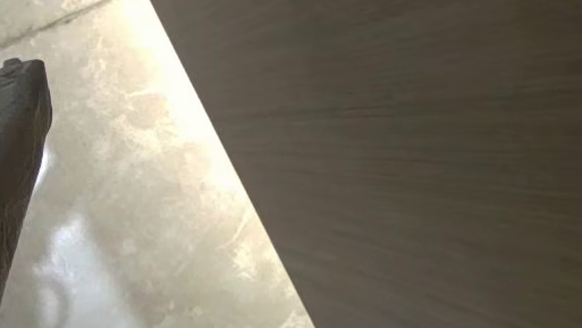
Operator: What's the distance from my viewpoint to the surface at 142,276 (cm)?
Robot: 57.0 cm
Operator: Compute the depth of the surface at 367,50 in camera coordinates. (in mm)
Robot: 225 mm
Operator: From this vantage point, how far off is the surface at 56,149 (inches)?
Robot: 21.2 in
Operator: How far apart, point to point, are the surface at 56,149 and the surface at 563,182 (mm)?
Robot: 432 mm
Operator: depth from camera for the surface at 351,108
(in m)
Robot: 0.253 m
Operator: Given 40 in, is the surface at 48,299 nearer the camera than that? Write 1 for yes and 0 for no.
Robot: 1
